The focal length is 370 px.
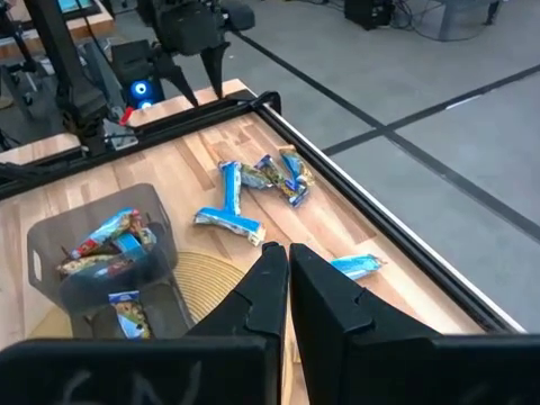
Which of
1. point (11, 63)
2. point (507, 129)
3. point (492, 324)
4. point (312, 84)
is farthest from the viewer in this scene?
point (312, 84)

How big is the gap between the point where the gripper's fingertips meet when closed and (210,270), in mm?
466

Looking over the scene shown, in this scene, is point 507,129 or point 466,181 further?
point 507,129

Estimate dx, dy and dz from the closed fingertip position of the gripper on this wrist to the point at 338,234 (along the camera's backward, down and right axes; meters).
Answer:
(-0.484, 0.034, 0.102)

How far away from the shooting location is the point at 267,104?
0.87 metres

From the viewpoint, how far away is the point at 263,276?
3.22 inches

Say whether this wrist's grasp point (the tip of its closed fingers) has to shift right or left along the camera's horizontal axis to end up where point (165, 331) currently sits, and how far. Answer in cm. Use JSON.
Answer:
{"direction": "left", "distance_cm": 14.7}

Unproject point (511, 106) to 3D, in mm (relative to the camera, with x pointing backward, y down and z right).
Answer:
(-2350, -612, 1532)

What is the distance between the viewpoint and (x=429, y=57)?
2.91 m

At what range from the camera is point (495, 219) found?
1.69 metres

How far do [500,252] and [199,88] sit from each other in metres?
2.23

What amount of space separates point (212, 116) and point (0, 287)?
20.89 inches

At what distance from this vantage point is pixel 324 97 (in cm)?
258.2

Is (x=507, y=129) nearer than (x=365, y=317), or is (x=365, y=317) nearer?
(x=365, y=317)

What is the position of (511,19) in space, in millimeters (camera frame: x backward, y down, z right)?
(-3290, -1633, 2153)

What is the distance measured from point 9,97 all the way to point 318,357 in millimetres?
3054

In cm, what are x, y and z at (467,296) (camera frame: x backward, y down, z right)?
(-48.9, 12.4, 26.0)

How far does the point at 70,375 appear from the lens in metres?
0.03

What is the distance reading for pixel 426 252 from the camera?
0.54 meters

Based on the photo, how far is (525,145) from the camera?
2059 mm

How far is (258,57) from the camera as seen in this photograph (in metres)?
3.15

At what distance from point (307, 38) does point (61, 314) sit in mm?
3372

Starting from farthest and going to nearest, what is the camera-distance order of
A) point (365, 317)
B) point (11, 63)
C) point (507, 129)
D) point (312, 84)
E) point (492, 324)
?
point (312, 84) > point (507, 129) > point (11, 63) > point (492, 324) > point (365, 317)

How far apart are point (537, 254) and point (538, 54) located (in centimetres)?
206.6

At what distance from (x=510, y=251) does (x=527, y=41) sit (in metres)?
2.32

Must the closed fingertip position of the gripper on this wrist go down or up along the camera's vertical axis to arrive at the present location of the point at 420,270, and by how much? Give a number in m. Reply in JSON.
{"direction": "down", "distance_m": 0.080}

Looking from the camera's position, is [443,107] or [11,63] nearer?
[11,63]
